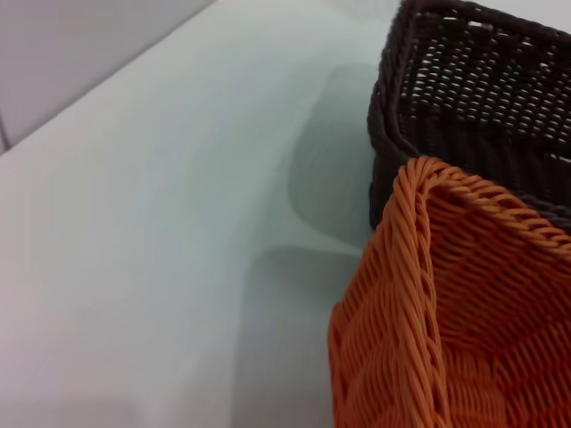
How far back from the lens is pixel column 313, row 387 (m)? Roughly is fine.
0.33 meters
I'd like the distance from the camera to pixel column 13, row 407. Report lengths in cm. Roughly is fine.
29 centimeters
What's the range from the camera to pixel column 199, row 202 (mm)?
398 millimeters
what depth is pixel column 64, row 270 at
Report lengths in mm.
346 millimeters
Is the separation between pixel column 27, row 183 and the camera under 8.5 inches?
nope
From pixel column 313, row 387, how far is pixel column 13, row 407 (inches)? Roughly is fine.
7 inches
